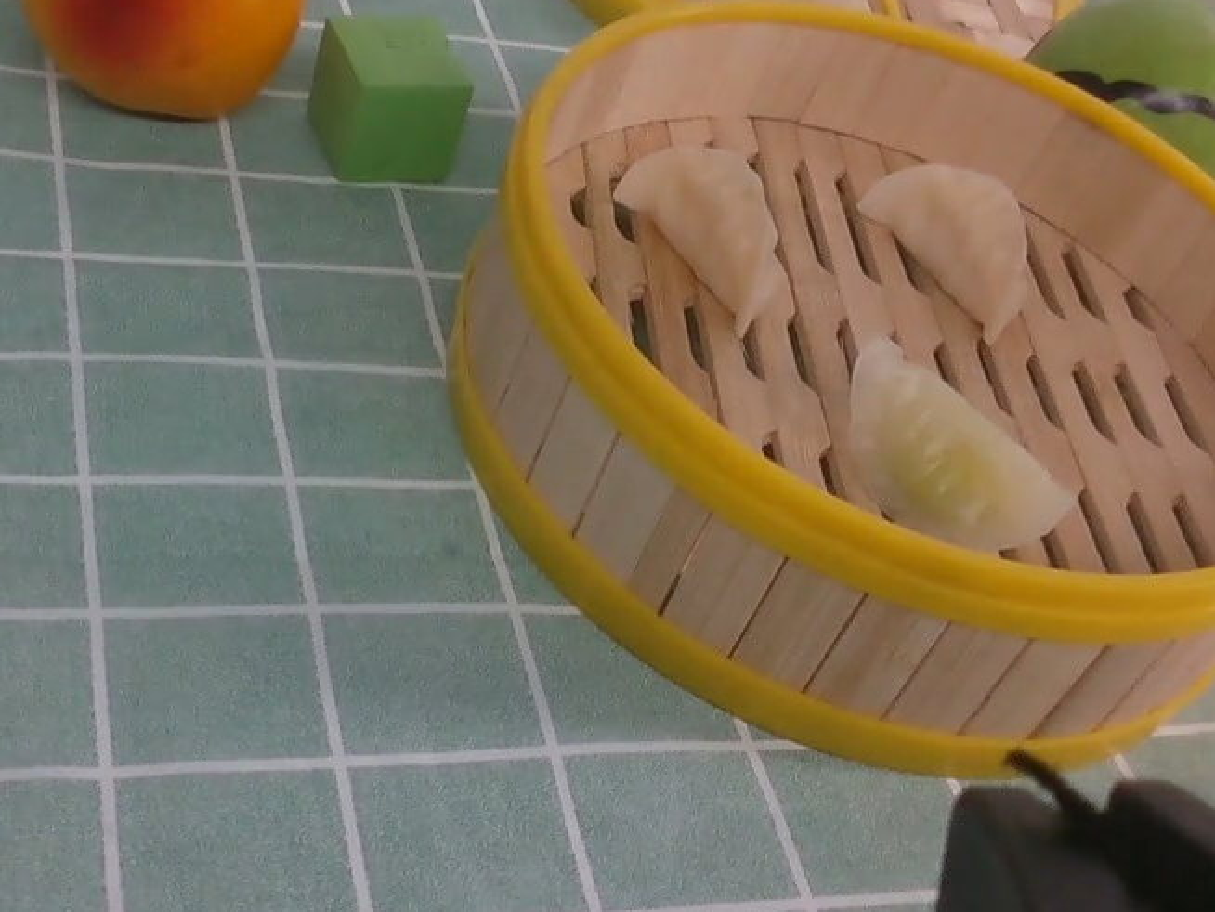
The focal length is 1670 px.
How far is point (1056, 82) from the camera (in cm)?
48.6
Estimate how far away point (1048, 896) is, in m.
0.099
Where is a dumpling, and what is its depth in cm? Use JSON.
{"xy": [957, 480], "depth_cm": 39.2}
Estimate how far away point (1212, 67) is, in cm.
51.5
